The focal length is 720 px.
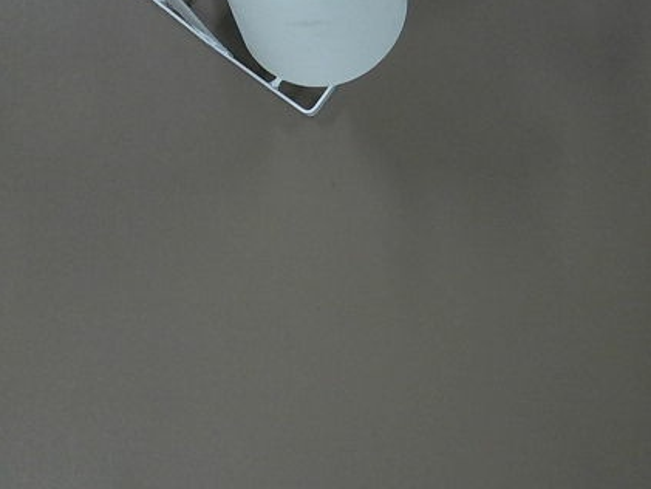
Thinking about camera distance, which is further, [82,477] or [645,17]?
[82,477]

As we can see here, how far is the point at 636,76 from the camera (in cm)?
38.7

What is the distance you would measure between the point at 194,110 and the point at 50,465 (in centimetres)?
21.5

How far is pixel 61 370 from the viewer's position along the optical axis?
412mm

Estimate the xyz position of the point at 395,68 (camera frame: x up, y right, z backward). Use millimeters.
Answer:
(97, 39, -393)

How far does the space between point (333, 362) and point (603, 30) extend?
0.237 meters

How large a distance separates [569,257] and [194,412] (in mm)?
225

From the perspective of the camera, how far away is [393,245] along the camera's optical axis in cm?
39.9

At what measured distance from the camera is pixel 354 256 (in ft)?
1.313

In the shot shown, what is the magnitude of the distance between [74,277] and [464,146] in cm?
23.0

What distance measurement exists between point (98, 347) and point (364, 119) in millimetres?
196

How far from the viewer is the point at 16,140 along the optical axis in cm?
40.7

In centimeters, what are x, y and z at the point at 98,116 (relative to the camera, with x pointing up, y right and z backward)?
(7.2, -12.7, -40.4)

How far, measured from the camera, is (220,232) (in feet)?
1.324

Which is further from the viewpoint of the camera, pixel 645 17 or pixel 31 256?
pixel 31 256

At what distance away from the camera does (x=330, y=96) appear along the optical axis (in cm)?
39.7

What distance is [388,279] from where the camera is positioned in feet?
1.312

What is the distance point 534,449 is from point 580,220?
0.423ft

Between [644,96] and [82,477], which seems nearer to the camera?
[644,96]

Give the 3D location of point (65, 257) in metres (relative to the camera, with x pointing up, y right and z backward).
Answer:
(-0.007, -0.146, -0.409)

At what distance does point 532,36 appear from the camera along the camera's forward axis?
0.389 metres
